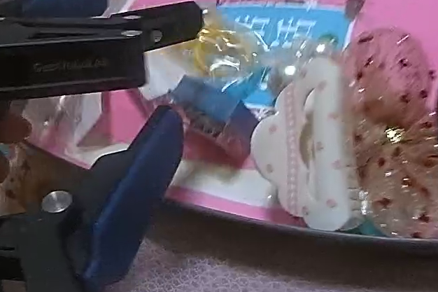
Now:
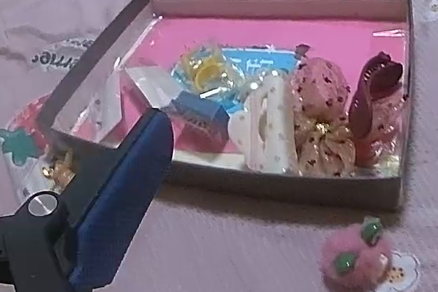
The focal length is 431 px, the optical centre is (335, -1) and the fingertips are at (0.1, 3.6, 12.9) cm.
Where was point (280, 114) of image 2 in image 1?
[335, 127]
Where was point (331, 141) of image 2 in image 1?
[411, 161]
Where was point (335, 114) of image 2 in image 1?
[415, 116]
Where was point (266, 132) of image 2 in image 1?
[312, 153]
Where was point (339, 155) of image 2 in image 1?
[426, 189]
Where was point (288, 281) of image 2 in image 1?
out of view
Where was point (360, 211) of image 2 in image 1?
out of view
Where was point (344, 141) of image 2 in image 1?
[433, 162]
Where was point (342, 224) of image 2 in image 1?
[428, 291]
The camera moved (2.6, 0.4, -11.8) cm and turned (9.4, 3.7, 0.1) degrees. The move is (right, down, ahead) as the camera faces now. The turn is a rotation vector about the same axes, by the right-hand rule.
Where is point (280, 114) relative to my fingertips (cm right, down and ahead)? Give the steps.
Same point in image 1: (335, 127)
Lens distortion: small
With the camera's turn undone = (335, 127) rotated by (-9.4, -3.7, -0.1) degrees = (306, 209)
Disparity in y = 209 - 114 = 95 px
Pixels from centre = 209 - (-1) = 210 px
Depth = (focal length * move down - pixels from centre * move ahead) / disparity = (431 * 0.4 - 210 * (-11.8)) / 95 = (172.4 - (-2478)) / 95 = 2650.4 / 95 = 27.9 cm
Right of the camera: about -3.6 cm
Down from the camera: about 7.7 cm
From the fingertips = (right, down, depth) - fingertips = (-3.6, 7.7, 27.9) - (0.1, 3.6, 12.9) = (-3.7, 4.1, 15.0) cm
Between the fingers? no
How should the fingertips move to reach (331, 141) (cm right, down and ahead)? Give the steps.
Same point in image 1: (411, 161)
Lens distortion: noticeable, but triangulation still works here
With the camera's turn undone = (411, 161) rotated by (-9.4, -3.7, -0.1) degrees = (388, 246)
Disparity in y = 246 - 141 = 105 px
Pixels from centre = 246 - (-1) = 247 px
Depth = (focal length * move down - pixels from centre * move ahead) / disparity = (431 * 0.4 - 247 * (-11.8)) / 105 = (172.4 - (-2914.6)) / 105 = 3087 / 105 = 29.4 cm
Right of the camera: about -0.3 cm
Down from the camera: about 10.0 cm
From the fingertips = (right, down, depth) - fingertips = (-0.3, 10.0, 29.4) - (0.1, 3.6, 12.9) = (-0.4, 6.4, 16.5) cm
Between the fingers? no
